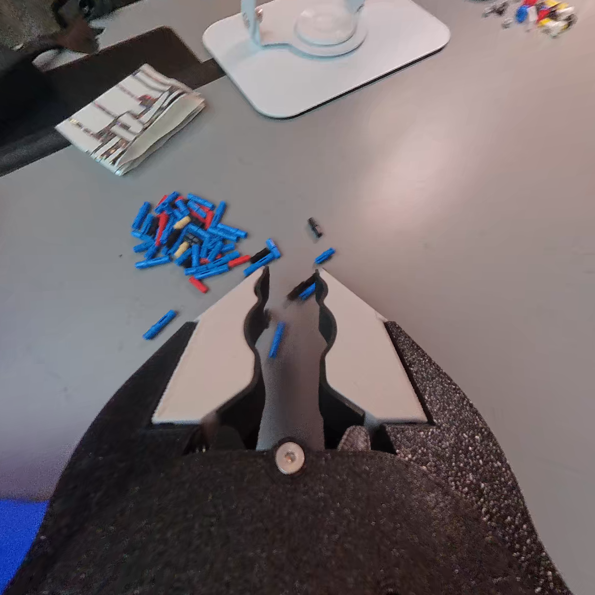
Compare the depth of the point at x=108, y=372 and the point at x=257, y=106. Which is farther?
point at x=257, y=106
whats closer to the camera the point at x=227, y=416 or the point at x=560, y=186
point at x=227, y=416
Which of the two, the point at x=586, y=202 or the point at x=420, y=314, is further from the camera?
point at x=586, y=202
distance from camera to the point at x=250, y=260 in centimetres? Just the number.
18.1
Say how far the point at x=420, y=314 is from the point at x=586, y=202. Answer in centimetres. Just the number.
16.8
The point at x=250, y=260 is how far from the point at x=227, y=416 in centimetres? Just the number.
13.1
